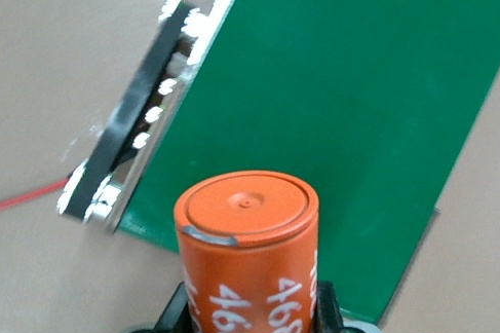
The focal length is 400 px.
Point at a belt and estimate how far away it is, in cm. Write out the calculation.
Pixel: (360, 56)
Edge pixels: (229, 10), (472, 123)
Size in pixels = sqrt((472 - 229)^2 + (123 - 10)^2) = 268 px
Actual size ≈ 14.5 cm
Distance = focal length * actual size / size in pixels = 400 * 14.5 / 268 = 21.6 cm
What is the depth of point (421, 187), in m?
0.219
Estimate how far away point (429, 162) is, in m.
0.219
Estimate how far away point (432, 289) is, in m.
0.313
